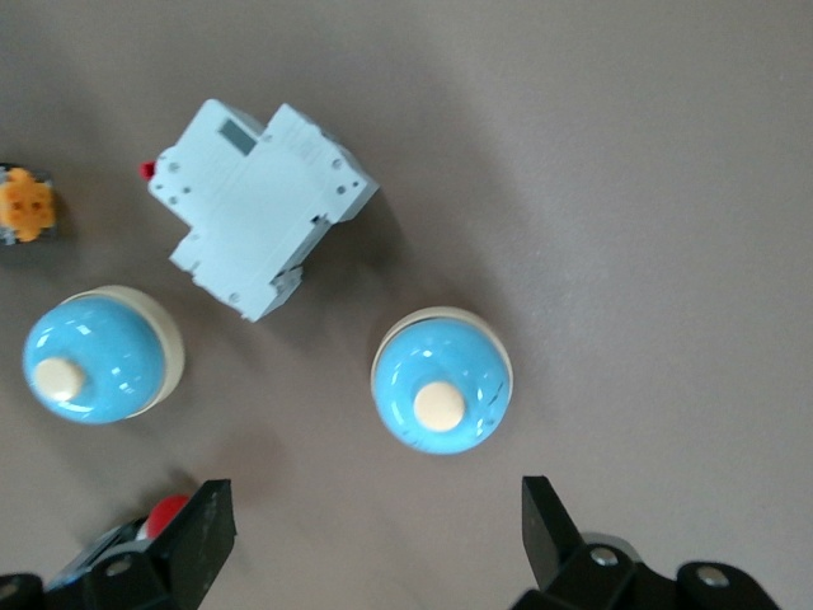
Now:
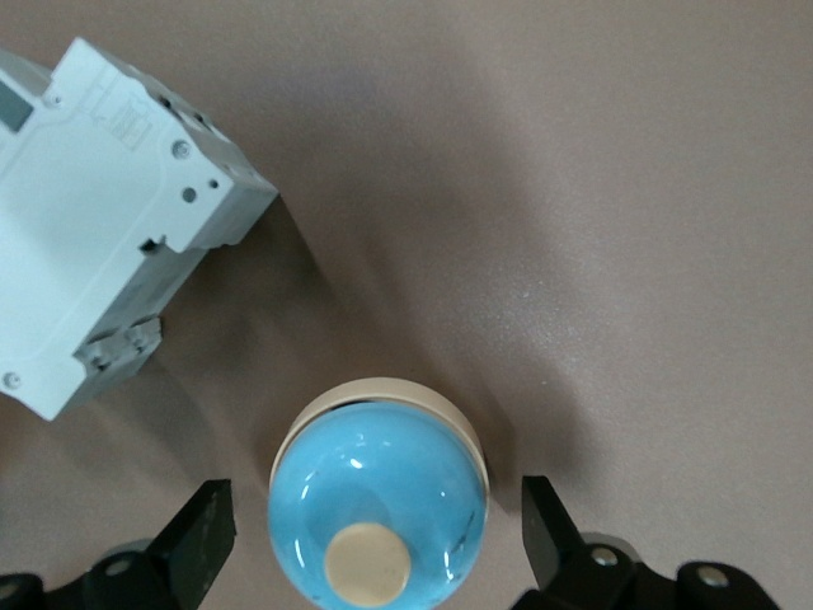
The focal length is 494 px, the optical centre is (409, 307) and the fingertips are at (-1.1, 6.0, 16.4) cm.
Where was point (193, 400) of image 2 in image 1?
[319, 321]
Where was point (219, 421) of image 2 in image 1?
[336, 335]
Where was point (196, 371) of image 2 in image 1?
[321, 303]
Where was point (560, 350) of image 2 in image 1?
[560, 289]
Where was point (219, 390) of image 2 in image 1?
[336, 315]
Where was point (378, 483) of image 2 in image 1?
[445, 362]
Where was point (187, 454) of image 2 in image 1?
[314, 356]
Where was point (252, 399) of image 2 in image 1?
[357, 321]
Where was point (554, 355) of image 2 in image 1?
[556, 292]
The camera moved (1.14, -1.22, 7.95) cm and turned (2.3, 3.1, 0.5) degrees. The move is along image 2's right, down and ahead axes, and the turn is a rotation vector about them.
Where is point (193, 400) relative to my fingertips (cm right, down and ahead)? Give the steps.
In image 1: (319, 321)
Lens distortion: small
With the camera's turn undone = (319, 321) rotated by (-2.3, -3.1, -0.5) degrees = (291, 342)
Parallax in x = 291 - 193 = 98 px
Pixels from centre = 291 - 409 = -118 px
Depth = (focal length × move right - pixels from centre × move ahead) / parallax = (494 × 1.14 - (-118) × 7.95) / 98 = (563.16 - (-938.1)) / 98 = 1501.26 / 98 = 15.3 cm
Right of the camera = (x - centre x) × depth / focal length = (193 - 409) × 15.3 / 494 = -6.7 cm
Down from the camera = (y - centre y) × depth / focal length = (400 - 307) × 15.3 / 494 = 2.9 cm
From the fingertips = (right, down, depth) - fingertips = (-6.7, 2.9, 15.3) - (-1.1, 6.0, 16.4) = (-5.6, -3.1, -1.1) cm
If I closed now, would that point be between the fingertips? no
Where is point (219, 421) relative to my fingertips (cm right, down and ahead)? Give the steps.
In image 1: (336, 335)
Lens distortion: small
With the camera's turn undone = (336, 335) rotated by (-2.3, -3.1, -0.5) degrees = (309, 356)
Parallax in x = 309 - 219 = 90 px
Pixels from centre = 309 - 409 = -100 px
Depth = (focal length × move right - pixels from centre × move ahead) / parallax = (494 × 1.14 - (-100) × 7.95) / 90 = (563.16 - (-795)) / 90 = 1358.16 / 90 = 15.1 cm
Right of the camera = (x - centre x) × depth / focal length = (219 - 409) × 15.1 / 494 = -5.8 cm
Down from the camera = (y - centre y) × depth / focal length = (421 - 307) × 15.1 / 494 = 3.5 cm
From the fingertips = (right, down, depth) - fingertips = (-5.8, 3.5, 15.1) - (-1.1, 6.0, 16.4) = (-4.7, -2.5, -1.3) cm
If I closed now, would that point be between the fingertips? no
